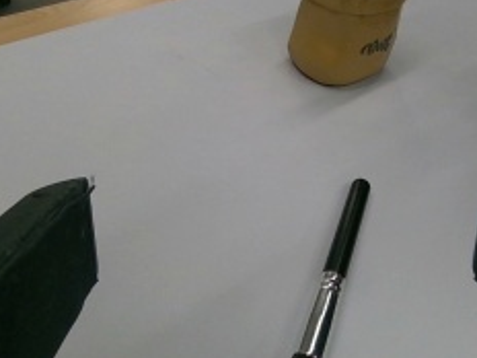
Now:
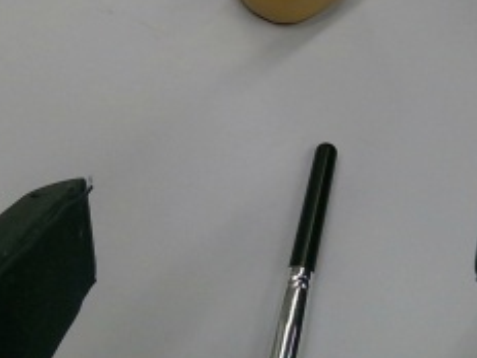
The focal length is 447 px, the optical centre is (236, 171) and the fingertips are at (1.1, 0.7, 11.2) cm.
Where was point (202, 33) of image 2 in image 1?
[257, 84]
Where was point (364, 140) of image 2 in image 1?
[395, 182]
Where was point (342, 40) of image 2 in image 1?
[379, 104]
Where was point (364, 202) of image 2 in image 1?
[393, 231]
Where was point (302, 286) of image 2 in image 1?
[335, 288]
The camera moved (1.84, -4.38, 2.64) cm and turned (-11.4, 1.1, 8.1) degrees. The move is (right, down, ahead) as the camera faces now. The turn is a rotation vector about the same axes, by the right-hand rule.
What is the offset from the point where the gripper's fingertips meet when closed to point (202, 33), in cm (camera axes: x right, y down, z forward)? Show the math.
Same point in image 1: (257, 84)
Lens distortion: small
With the camera's turn undone = (257, 84) rotated by (11.4, -1.1, -8.1) degrees = (230, -15)
Disparity in y = -15 - 33 = -48 px
Pixels from centre = -15 - 171 = -186 px
Depth = (focal length × move down - pixels from centre × move ahead) / disparity = (447 × (-4.38) - (-186) × 2.64) / (-48) = (-1957.86 - (-491.04)) / (-48) = -1466.82 / (-48) = 30.6 cm
Right of the camera = (x - centre x) × depth / focal length = (202 - 236) × 30.6 / 447 = -2.3 cm
Down from the camera = (y - centre y) × depth / focal length = (33 - 171) × 30.6 / 447 = -9.4 cm
From the fingertips = (right, down, depth) - fingertips = (-2.3, -9.4, 30.6) - (1.1, 0.7, 11.2) = (-3.4, -10.1, 19.4) cm
Is that point where the fingertips would close? no
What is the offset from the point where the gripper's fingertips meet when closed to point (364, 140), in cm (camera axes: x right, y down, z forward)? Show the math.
Same point in image 1: (395, 182)
Lens distortion: small
With the camera's turn undone = (395, 182) rotated by (11.4, -1.1, -8.1) degrees = (382, 70)
Disparity in y = 70 - 140 = -70 px
Pixels from centre = 70 - 171 = -101 px
Depth = (focal length × move down - pixels from centre × move ahead) / disparity = (447 × (-4.38) - (-101) × 2.64) / (-70) = (-1957.86 - (-266.64)) / (-70) = -1691.22 / (-70) = 24.2 cm
Right of the camera = (x - centre x) × depth / focal length = (364 - 236) × 24.2 / 447 = 6.9 cm
Down from the camera = (y - centre y) × depth / focal length = (140 - 171) × 24.2 / 447 = -1.7 cm
From the fingertips = (right, down, depth) - fingertips = (6.9, -1.7, 24.2) - (1.1, 0.7, 11.2) = (5.8, -2.4, 13.0) cm
Is that point where the fingertips would close? no
